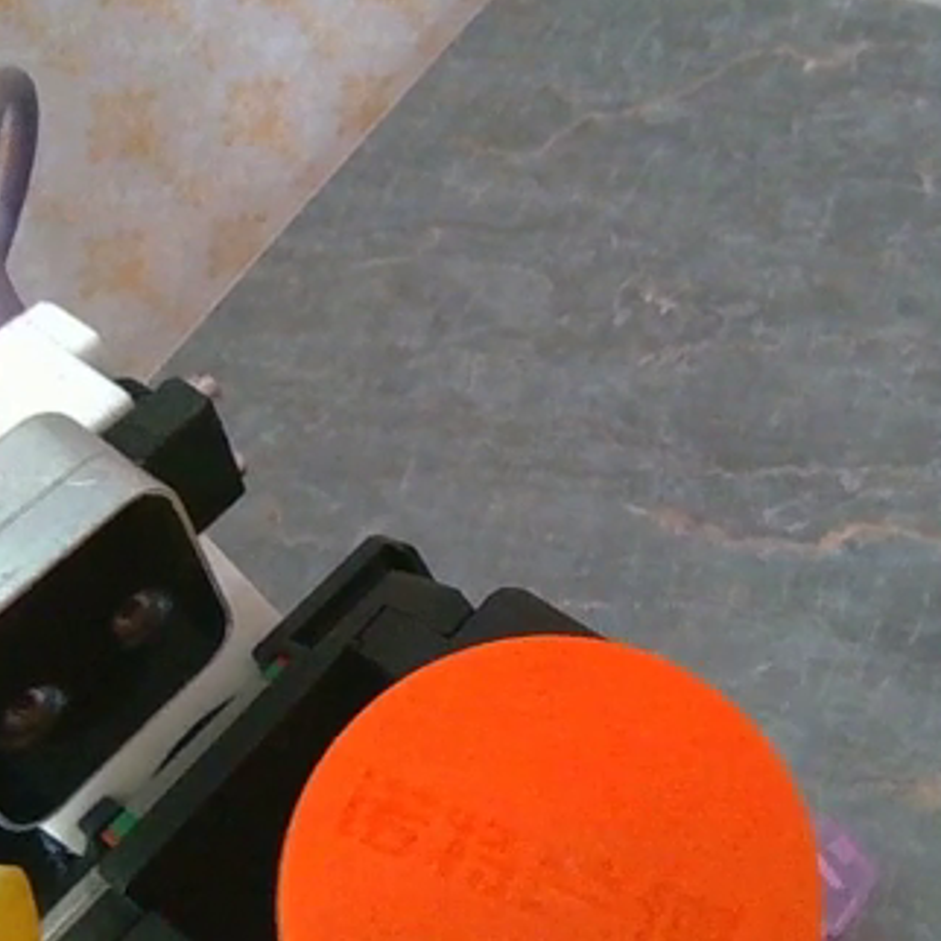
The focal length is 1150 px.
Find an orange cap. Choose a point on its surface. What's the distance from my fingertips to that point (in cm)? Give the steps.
Where the fingertips would meet: at (504, 922), depth ~ 9.3 cm
Orange cap: at (550, 875), depth ~ 10.1 cm
Forward = object depth - fingertip depth = 10.1 - 9.3 = 0.8 cm
Right of the fingertips ~ 0.4 cm
Down from the fingertips ~ -0.1 cm
Distance = sqrt(forward**2 + right**2 + down**2) = sqrt(0.8**2 + 0.4**2 + (-0.1)**2) = 0.9 cm
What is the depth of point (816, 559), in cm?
48.3
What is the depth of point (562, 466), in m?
0.567
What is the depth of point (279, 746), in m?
0.184
